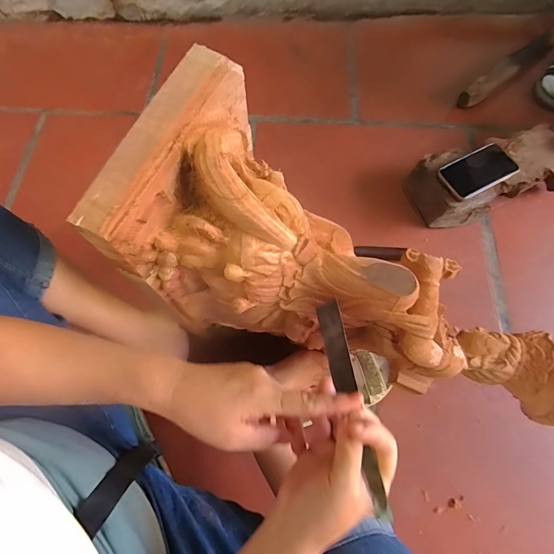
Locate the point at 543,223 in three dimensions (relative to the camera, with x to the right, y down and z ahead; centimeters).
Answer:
(56.4, -11.3, 73.1)

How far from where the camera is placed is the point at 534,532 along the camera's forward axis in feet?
1.704

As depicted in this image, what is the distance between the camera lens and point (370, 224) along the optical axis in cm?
73.4

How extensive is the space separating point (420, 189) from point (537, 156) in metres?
0.229

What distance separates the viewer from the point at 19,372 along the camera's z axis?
28.4 cm

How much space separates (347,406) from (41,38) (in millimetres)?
1243

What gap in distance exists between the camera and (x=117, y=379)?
0.288 meters

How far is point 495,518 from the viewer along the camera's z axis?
1.738 feet

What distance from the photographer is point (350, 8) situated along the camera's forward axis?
3.065 ft

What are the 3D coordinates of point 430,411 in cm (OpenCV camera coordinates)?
(25.9, 22.6, 58.2)

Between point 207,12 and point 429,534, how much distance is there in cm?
126.5

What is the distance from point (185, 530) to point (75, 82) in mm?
1196

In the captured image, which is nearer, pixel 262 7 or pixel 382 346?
pixel 382 346

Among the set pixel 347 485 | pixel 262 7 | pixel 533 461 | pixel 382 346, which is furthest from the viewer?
pixel 262 7

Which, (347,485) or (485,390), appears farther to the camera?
(485,390)

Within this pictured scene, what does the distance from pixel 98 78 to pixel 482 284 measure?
1173mm

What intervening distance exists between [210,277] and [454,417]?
1.604 ft

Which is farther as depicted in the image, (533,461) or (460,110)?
(460,110)

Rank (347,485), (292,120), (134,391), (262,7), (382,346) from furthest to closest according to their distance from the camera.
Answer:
1. (262,7)
2. (292,120)
3. (382,346)
4. (134,391)
5. (347,485)

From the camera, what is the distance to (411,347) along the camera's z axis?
1.163ft

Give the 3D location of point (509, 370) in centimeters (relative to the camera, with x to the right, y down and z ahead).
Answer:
(28.2, 11.3, 42.0)

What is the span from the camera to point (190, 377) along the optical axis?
0.288 m

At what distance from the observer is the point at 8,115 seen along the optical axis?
0.848 meters
